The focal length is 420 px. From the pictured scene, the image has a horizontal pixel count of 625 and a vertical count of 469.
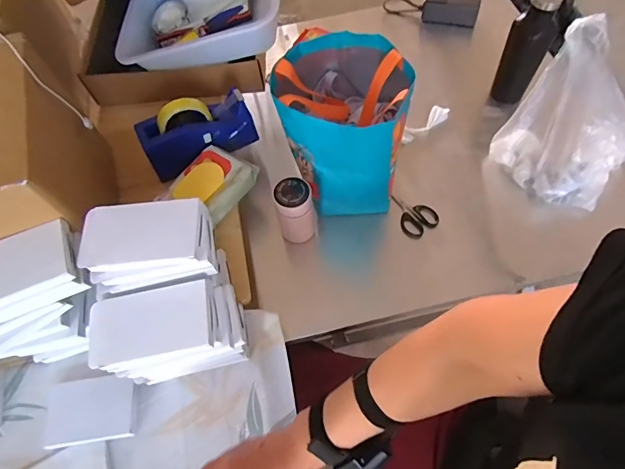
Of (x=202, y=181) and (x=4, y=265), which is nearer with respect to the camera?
(x=4, y=265)

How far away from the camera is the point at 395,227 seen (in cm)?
80.2

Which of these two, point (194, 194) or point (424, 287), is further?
point (424, 287)

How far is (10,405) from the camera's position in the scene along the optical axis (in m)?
0.626

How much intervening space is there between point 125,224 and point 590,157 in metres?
0.745

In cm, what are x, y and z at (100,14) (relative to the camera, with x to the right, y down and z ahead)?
(-46.1, -47.8, 91.8)

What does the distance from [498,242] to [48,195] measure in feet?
2.354

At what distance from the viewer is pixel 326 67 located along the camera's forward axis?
745mm

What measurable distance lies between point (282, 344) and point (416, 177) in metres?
0.412

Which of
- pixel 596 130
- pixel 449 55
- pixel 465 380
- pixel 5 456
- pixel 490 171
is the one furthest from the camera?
pixel 449 55

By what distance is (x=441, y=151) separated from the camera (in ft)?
2.831

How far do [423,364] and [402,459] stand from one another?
0.300 m

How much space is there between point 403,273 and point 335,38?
43.5cm

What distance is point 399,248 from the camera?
809 mm

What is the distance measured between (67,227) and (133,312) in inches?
5.84

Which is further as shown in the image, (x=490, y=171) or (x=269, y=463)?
(x=490, y=171)

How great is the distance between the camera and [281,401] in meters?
0.616

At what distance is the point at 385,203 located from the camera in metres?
0.766

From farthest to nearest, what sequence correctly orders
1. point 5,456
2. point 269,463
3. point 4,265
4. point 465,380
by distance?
1. point 5,456
2. point 4,265
3. point 269,463
4. point 465,380

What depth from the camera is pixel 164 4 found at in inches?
35.55

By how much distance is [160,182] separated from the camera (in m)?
0.799

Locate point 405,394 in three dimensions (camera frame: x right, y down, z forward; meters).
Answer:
(0.088, 0.151, 0.397)

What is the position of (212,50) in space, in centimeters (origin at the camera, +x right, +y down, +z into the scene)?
(-19.2, -35.3, 81.0)
